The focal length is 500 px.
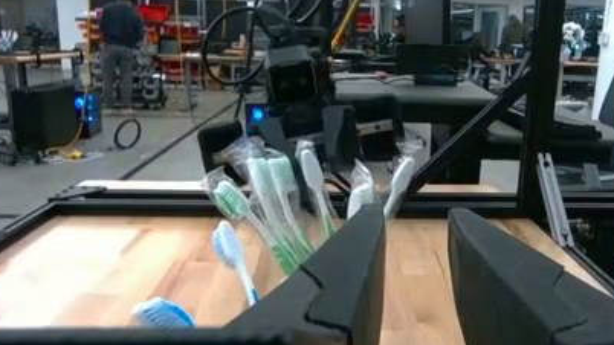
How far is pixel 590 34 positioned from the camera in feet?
11.968

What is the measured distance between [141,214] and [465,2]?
13.301ft

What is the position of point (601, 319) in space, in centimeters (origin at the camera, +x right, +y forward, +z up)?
(3.6, 5.8, -1.8)

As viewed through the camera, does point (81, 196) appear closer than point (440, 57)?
Yes

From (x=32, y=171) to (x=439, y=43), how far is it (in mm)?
3056

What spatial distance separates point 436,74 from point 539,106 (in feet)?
1.637

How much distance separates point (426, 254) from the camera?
19.63 inches

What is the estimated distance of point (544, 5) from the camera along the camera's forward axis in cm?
58.0

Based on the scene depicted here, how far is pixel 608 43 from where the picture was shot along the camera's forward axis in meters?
2.906

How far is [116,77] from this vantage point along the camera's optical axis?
453.4cm

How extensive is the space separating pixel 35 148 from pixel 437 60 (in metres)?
3.346

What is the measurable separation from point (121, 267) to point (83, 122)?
12.315 feet

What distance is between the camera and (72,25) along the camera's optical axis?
483.6 cm

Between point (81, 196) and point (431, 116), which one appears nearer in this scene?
point (81, 196)

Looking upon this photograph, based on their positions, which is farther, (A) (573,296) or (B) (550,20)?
(B) (550,20)

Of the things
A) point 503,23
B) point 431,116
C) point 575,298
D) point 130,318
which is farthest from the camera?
point 503,23

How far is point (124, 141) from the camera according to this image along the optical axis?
3.911 meters

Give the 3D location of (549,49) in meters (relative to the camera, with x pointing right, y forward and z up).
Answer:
(0.310, 0.591, 0.157)

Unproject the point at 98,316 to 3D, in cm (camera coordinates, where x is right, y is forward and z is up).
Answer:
(-17.2, 44.7, -12.0)

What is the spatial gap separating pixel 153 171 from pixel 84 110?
1035 millimetres

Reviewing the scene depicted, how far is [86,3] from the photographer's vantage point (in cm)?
479.4

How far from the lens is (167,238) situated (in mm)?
572

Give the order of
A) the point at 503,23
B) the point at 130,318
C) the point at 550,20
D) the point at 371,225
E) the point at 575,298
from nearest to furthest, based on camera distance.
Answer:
1. the point at 575,298
2. the point at 371,225
3. the point at 130,318
4. the point at 550,20
5. the point at 503,23
